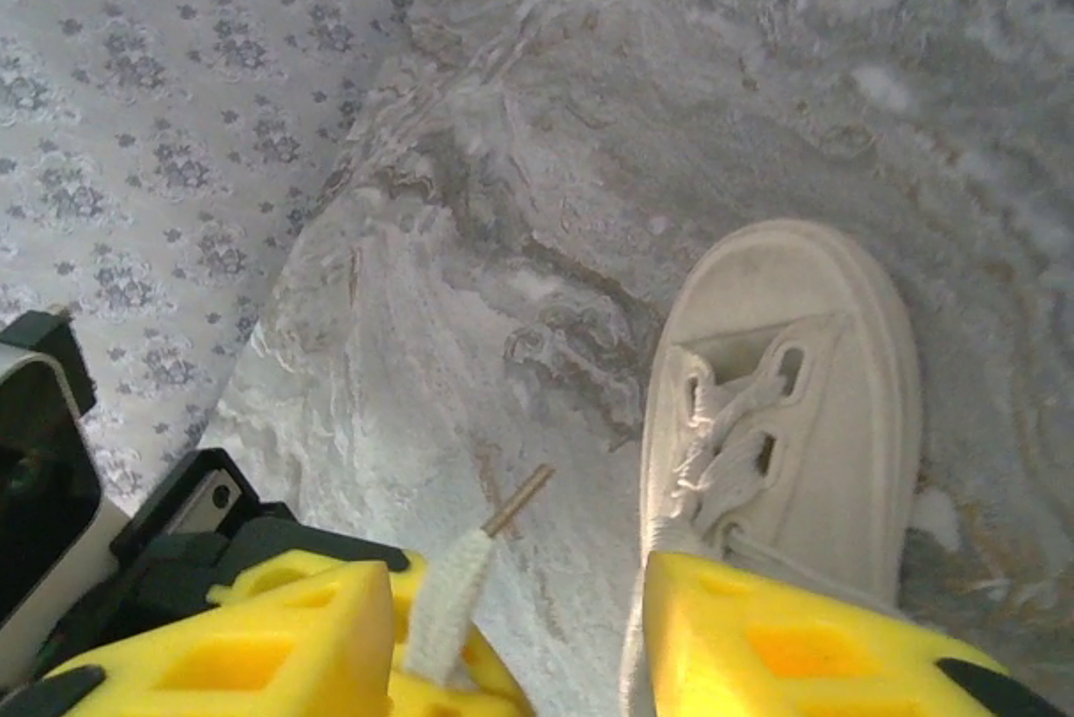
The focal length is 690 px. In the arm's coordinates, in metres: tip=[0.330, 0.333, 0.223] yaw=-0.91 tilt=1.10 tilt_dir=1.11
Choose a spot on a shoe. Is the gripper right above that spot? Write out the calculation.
Shoe: pixel (781, 443)
Going straight down, the gripper lands at: (913, 646)
Offset right in the image: about -0.009 m
Offset up in the image: about 0.057 m
Image right, in the arm's axes = (cos(yaw), sin(yaw)) = (cos(-0.91), sin(-0.91)) = (0.614, -0.790)
Image up, in the arm's axes = (-sin(yaw), cos(yaw)) = (0.790, 0.614)
Move = offset right * image right + offset up * image up = -0.009 * (0.614, -0.790) + 0.057 * (0.790, 0.614) = (0.040, 0.042) m
Goal = tip + move = (0.330, 0.333) + (0.040, 0.042) = (0.370, 0.375) m
Distance to move = sqrt(0.040^2 + 0.042^2) = 0.058 m
Lined up (within 0.02 m)? 0.058 >= 0.02, so no
